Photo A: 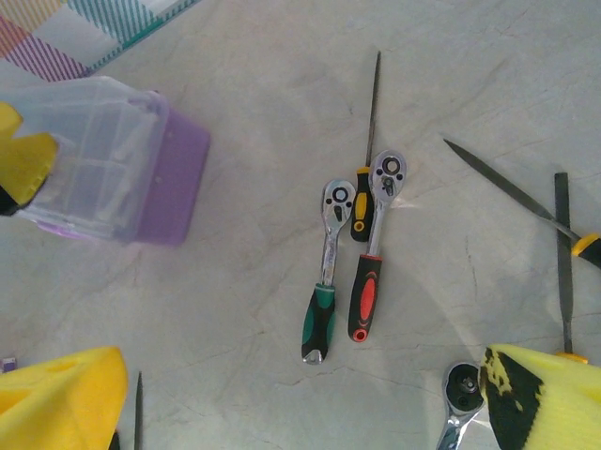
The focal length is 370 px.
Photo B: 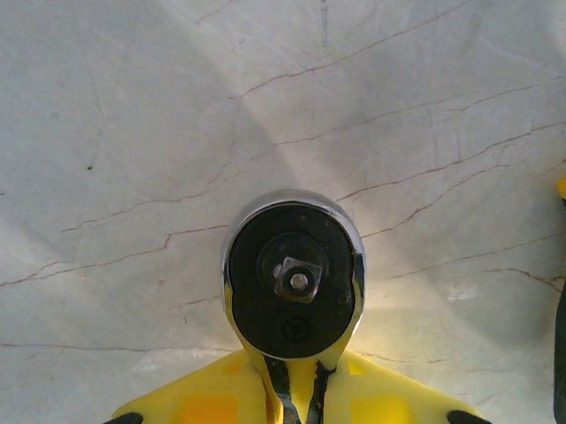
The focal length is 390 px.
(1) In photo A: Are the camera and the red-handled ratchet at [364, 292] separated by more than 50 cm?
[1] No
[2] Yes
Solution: [1] No
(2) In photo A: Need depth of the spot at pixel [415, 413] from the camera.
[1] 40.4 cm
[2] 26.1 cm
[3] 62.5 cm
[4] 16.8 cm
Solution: [2] 26.1 cm
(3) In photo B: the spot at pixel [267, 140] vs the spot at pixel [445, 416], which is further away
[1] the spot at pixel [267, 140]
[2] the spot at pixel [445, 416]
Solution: [1] the spot at pixel [267, 140]
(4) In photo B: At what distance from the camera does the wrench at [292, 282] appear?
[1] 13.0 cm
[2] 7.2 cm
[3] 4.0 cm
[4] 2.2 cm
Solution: [2] 7.2 cm
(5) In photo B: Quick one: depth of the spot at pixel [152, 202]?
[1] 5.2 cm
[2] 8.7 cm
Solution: [2] 8.7 cm
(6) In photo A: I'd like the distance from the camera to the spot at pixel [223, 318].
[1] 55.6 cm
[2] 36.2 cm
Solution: [2] 36.2 cm
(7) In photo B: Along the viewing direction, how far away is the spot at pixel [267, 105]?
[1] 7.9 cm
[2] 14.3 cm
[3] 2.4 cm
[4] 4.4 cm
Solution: [1] 7.9 cm
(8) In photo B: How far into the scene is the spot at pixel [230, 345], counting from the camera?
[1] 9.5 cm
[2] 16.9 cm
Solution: [1] 9.5 cm
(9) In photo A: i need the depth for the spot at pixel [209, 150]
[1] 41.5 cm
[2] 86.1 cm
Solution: [1] 41.5 cm
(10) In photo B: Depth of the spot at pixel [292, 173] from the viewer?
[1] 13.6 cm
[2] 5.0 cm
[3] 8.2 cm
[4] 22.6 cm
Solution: [3] 8.2 cm
